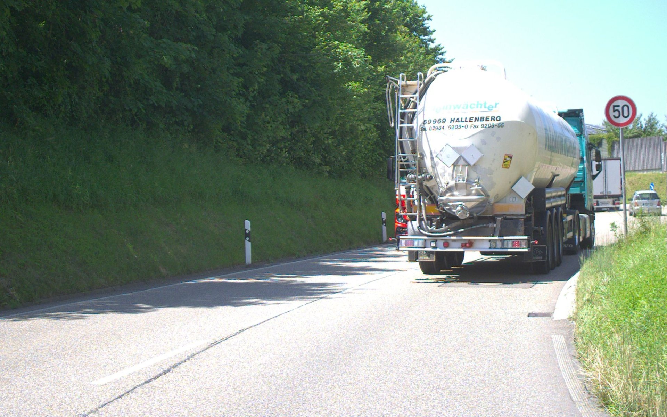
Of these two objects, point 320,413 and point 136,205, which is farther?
point 136,205

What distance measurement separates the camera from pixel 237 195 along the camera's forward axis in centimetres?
3227

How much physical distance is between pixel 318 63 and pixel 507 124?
71.5ft

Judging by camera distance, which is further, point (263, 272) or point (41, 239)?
point (263, 272)

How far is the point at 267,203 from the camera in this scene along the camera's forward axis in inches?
1341

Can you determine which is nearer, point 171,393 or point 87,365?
point 171,393

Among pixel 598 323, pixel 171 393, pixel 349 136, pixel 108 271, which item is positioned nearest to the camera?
pixel 171 393

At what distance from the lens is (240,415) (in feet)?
27.5

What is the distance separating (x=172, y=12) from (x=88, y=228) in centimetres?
1252

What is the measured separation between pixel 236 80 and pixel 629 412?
28.0m

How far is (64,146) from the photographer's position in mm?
25724

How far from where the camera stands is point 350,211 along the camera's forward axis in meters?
42.0

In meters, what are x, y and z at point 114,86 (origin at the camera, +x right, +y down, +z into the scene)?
(-5.50, -2.97, 30.22)

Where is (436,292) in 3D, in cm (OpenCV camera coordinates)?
(167, 140, 1902)

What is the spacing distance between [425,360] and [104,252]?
1179 cm

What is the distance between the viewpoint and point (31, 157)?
916 inches

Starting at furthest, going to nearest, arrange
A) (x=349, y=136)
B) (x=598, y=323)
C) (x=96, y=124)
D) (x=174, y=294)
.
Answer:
1. (x=349, y=136)
2. (x=96, y=124)
3. (x=174, y=294)
4. (x=598, y=323)

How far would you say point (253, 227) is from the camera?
30.8m

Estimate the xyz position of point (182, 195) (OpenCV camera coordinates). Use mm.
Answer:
(-3544, -211, 28311)

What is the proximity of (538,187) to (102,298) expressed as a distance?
25.1 ft

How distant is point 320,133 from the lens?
4201 centimetres

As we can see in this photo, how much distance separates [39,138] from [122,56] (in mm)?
6058

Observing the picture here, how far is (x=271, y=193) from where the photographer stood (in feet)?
114
